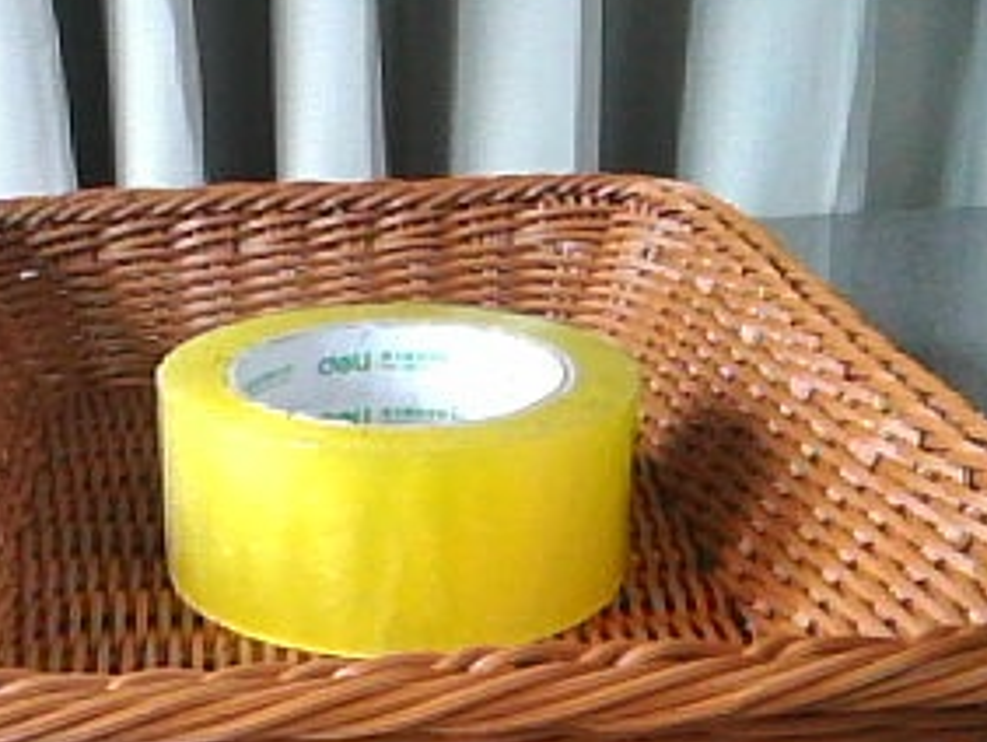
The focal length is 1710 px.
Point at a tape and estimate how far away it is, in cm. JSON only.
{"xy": [393, 477], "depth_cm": 34.3}
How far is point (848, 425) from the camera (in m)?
0.379
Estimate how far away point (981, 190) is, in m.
0.798
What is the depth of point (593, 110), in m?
0.749
